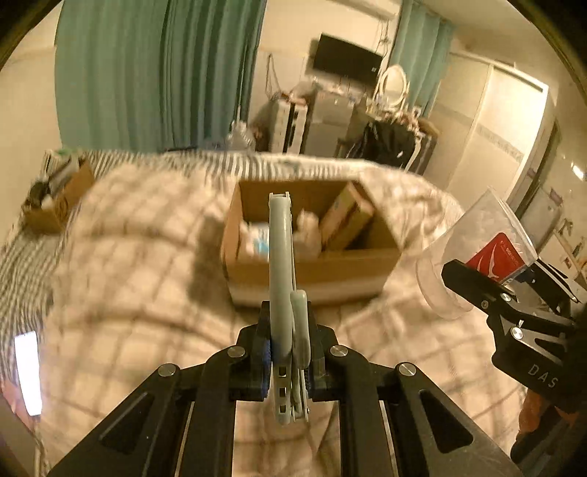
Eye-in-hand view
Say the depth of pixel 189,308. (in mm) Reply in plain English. Pixel 189,308 lies at roughly 238 millimeters from the camera.
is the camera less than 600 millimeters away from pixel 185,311 Yes
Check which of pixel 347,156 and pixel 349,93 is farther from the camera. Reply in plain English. Ranking pixel 347,156 and pixel 349,93 by depth, the farther comes out as pixel 349,93.
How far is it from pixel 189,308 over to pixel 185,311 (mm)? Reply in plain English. The direct distance between pixel 189,308 and pixel 185,311 works out to 8 millimeters.
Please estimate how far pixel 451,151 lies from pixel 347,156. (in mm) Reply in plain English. The direct distance between pixel 451,151 and pixel 347,156 works out to 1660 millimeters.
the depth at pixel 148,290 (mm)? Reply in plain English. Pixel 148,290 lies at roughly 225 millimeters from the camera.
